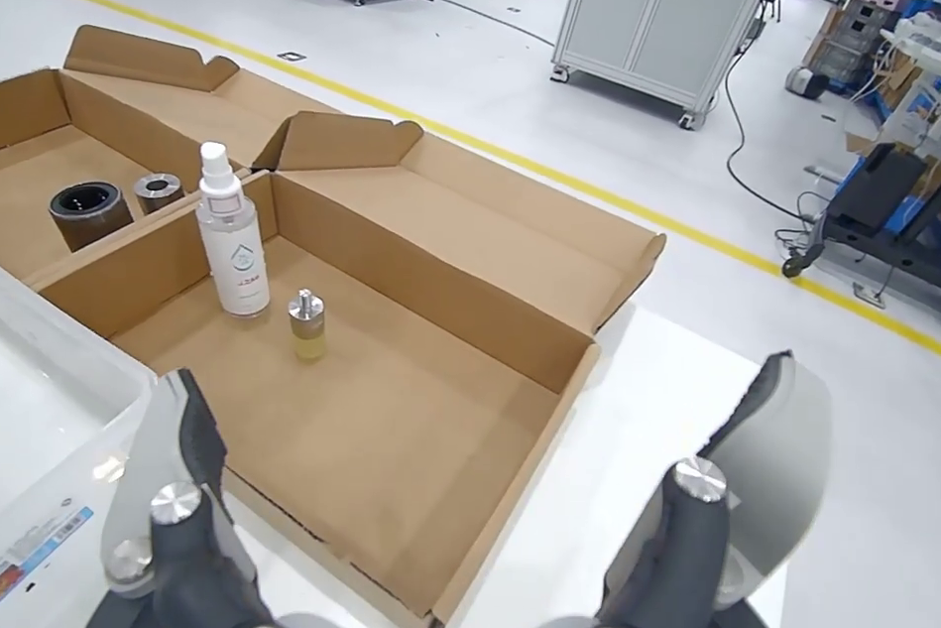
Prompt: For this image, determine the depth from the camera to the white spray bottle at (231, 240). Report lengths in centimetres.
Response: 34.1 cm

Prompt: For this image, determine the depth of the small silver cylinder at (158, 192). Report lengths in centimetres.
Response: 41.0 cm

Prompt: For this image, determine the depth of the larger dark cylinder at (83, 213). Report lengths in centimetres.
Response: 35.0 cm

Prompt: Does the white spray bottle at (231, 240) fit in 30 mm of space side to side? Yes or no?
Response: No

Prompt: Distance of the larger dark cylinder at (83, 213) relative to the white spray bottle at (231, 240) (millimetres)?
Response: 121 mm

